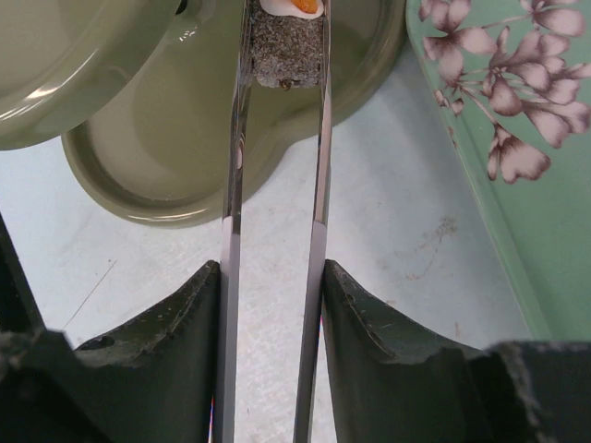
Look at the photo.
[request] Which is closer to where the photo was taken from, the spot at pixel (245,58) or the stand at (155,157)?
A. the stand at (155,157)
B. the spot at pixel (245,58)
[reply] B. the spot at pixel (245,58)
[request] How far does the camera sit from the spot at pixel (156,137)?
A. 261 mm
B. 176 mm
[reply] A. 261 mm
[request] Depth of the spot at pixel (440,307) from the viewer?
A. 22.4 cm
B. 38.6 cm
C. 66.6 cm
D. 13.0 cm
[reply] A. 22.4 cm
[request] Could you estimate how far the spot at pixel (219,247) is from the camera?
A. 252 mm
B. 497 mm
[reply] A. 252 mm
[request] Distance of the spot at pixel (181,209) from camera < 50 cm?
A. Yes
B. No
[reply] A. Yes
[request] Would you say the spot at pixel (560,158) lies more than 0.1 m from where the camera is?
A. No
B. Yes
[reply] B. Yes
